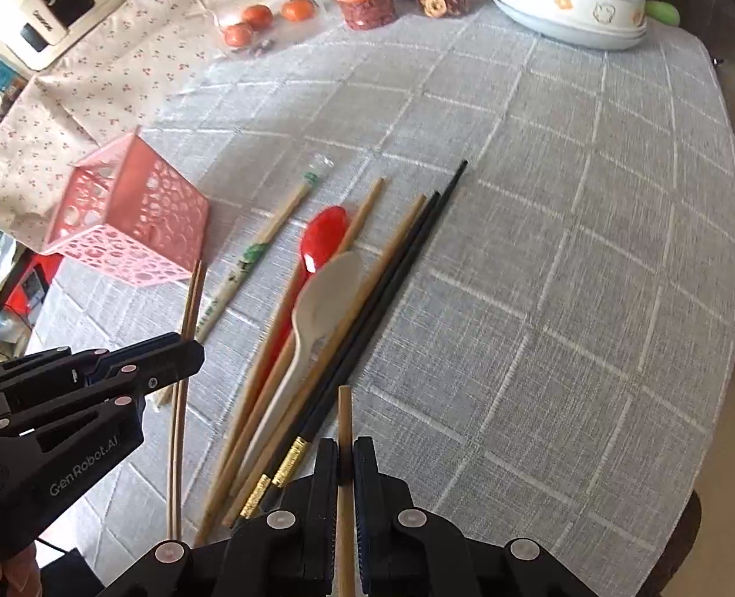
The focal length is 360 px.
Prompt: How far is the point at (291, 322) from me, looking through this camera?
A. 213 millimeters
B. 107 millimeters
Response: A. 213 millimeters

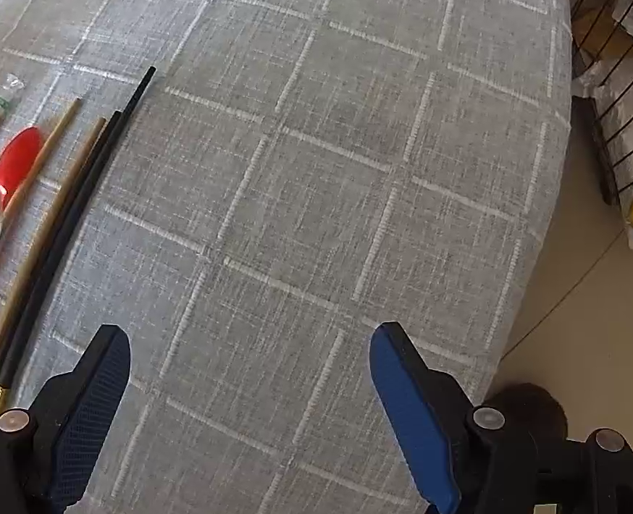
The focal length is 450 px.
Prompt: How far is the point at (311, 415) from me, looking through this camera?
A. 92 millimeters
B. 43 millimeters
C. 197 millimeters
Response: C. 197 millimeters

